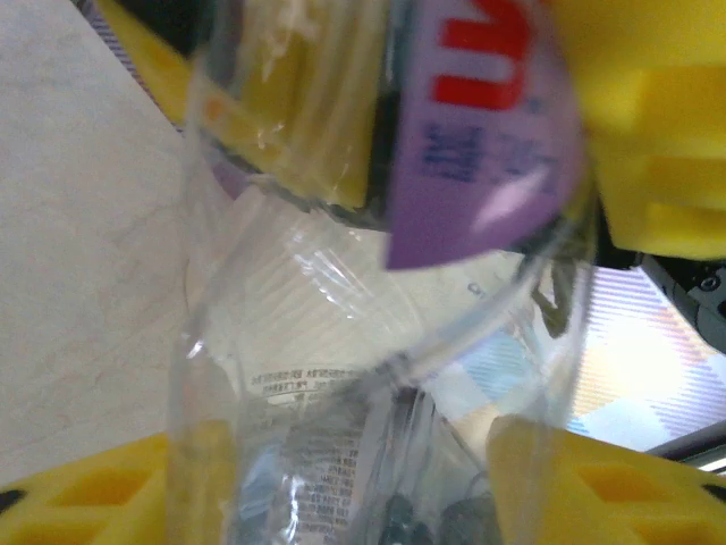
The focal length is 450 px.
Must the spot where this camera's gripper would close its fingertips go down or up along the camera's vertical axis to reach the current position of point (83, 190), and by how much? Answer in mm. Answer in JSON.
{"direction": "up", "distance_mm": 111}

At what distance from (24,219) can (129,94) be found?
268 mm

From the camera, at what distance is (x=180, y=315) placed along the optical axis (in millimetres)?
406

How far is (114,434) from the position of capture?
302 millimetres

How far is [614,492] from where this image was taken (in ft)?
0.228

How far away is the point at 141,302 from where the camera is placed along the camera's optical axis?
15.00 inches

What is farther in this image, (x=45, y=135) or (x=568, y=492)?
(x=45, y=135)

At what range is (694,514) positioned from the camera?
57 mm

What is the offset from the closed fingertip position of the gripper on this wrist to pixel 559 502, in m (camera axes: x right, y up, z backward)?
(0.028, 0.003, 0.030)

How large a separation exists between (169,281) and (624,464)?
1.357 ft

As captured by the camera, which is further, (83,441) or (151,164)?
(151,164)

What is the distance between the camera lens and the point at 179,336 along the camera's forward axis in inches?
15.30

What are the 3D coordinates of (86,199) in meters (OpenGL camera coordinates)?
(-0.244, 0.067, -0.399)

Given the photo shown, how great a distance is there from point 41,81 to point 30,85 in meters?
0.018

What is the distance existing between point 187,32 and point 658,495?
90 mm

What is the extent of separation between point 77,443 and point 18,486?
26.4 centimetres

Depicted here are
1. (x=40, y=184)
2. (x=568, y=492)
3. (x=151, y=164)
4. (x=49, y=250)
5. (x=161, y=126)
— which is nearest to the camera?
(x=568, y=492)

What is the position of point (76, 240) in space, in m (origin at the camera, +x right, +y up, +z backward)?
(-0.233, 0.028, -0.367)

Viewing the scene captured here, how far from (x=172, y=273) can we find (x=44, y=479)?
15.22 inches

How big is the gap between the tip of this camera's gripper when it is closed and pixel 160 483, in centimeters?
4.1

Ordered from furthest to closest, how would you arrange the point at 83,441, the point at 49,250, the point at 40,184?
the point at 40,184 > the point at 49,250 > the point at 83,441

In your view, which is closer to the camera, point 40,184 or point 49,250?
point 49,250

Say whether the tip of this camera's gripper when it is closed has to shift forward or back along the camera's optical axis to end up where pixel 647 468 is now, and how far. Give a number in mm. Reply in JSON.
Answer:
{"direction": "back", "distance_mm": 25}

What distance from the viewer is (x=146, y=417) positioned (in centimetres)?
32.6

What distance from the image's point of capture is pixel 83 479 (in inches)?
2.65

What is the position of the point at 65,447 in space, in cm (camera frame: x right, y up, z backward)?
(-18.2, -10.8, -27.5)

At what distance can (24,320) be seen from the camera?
0.299 m
